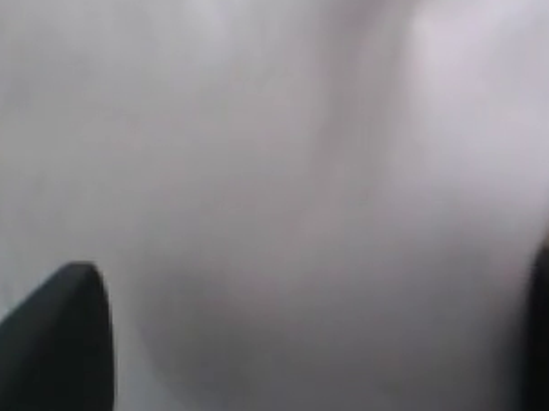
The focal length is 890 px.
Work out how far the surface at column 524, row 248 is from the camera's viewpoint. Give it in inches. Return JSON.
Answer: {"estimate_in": 4.6}
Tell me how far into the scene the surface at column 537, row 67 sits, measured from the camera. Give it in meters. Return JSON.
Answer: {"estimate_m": 0.108}
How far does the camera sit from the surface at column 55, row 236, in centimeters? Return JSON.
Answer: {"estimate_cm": 18.4}
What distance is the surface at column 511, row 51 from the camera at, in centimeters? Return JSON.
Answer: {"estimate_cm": 10.7}
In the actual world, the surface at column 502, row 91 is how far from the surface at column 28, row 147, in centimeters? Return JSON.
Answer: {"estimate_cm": 10.8}
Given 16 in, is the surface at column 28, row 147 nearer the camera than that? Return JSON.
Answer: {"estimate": true}
